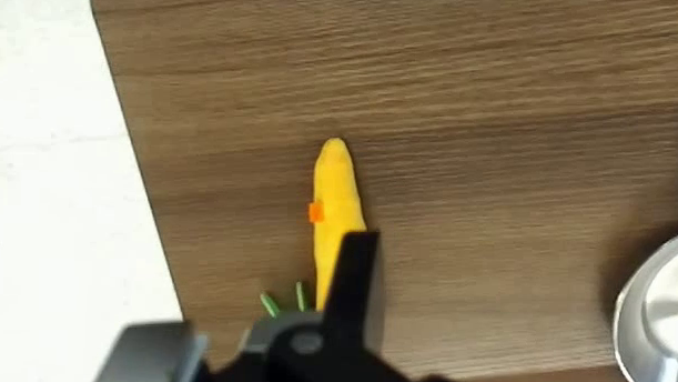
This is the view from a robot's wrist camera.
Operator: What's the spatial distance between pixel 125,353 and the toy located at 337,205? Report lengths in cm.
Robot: 32 cm.
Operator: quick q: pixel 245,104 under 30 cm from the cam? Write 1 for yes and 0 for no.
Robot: 0
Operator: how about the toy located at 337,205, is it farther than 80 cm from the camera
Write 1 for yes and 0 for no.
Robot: 0
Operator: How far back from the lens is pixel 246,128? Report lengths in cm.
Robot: 47 cm.
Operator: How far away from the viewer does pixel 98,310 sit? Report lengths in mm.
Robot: 1434 mm.
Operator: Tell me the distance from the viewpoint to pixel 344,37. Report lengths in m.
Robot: 0.43 m.
